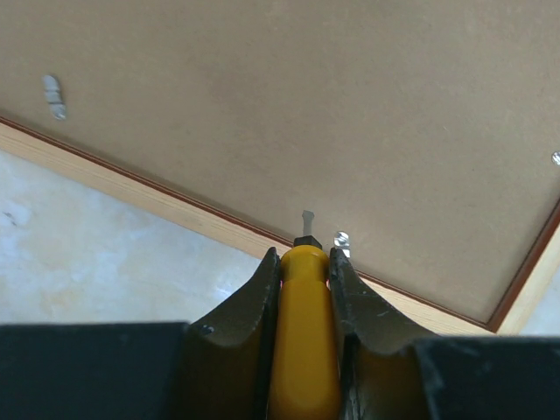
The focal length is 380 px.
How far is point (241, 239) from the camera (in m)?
0.231
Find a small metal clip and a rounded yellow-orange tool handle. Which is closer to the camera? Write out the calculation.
Small metal clip: pixel (52, 96), depth: about 21.5 cm
Rounded yellow-orange tool handle: pixel (305, 388), depth: about 7.7 cm
Depths: 7.7 < 21.5
Closer to the camera: rounded yellow-orange tool handle
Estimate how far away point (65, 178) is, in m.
0.230
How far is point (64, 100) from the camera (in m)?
0.216
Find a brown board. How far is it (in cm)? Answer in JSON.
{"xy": [380, 114], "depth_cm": 21.9}
